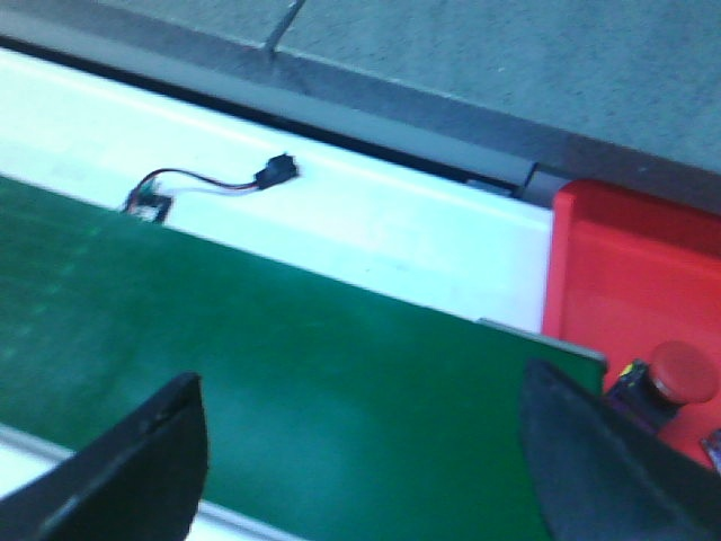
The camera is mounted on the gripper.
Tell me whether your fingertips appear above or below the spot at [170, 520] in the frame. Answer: Above.
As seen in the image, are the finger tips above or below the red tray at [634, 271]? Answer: Below.
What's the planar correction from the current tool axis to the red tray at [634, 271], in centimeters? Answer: 21.8 cm to the right, 9.7 cm down.
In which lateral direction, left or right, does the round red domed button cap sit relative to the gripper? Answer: Right.
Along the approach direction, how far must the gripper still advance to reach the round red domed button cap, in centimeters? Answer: About 18.2 cm.
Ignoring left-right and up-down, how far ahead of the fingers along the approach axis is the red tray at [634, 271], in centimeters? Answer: About 32.1 cm.
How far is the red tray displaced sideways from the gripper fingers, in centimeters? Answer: 21.8 cm to the right.
